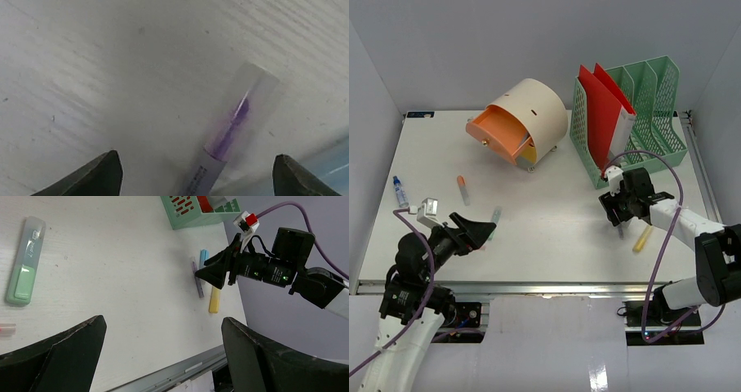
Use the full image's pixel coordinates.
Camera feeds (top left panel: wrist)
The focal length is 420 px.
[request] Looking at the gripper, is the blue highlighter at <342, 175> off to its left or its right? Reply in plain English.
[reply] Compared with the jaws, the blue highlighter at <342, 175> is off to the right.
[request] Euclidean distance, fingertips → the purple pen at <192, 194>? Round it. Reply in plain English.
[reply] The separation between the fingertips and the purple pen at <192, 194> measures 3 centimeters.
